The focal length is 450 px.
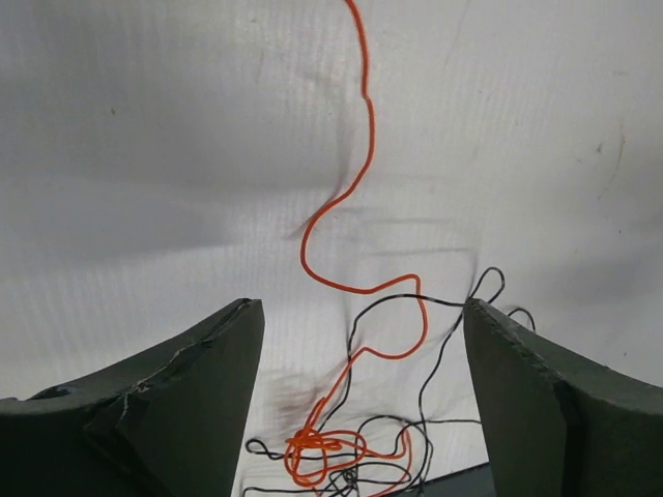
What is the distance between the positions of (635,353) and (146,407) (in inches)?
14.58

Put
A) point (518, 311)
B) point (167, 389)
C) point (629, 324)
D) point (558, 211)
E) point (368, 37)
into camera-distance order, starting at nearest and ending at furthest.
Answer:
point (167, 389) < point (368, 37) < point (558, 211) < point (518, 311) < point (629, 324)

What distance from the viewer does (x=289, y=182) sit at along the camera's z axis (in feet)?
0.57

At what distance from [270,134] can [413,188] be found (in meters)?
0.07

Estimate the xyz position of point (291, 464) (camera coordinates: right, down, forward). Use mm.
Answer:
(-20, 111, 231)

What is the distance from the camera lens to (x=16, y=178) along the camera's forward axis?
14.5 cm

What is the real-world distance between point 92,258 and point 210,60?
3.12 inches

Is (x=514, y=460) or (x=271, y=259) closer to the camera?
(x=514, y=460)

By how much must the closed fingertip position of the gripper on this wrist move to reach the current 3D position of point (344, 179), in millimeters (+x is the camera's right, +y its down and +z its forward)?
(-5, -48, 33)

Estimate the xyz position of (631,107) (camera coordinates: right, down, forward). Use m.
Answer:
(0.153, -0.072, 0.217)

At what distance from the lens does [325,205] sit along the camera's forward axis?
184mm

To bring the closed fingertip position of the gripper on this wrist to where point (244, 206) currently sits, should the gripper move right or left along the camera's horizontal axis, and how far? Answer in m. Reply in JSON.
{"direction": "left", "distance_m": 0.043}

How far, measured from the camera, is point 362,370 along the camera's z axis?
0.763ft

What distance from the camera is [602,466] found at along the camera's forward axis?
0.06m

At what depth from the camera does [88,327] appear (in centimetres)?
17.3

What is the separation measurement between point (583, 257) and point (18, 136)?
10.68 inches

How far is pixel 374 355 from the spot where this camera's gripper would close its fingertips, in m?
0.09

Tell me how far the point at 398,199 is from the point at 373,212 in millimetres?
13

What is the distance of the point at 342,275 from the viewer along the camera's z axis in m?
0.20

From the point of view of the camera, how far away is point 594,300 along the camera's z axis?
27.8 centimetres

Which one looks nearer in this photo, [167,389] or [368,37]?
[167,389]

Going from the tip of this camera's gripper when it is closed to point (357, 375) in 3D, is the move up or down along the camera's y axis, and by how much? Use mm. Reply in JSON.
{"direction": "down", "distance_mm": 46}

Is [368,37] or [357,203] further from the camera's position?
[357,203]

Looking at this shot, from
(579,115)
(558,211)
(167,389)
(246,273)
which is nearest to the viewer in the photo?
(167,389)

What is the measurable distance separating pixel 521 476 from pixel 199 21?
0.15 meters

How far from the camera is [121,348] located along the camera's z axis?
7.14 inches

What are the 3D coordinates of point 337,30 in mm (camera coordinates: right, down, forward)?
(2, -75, 156)
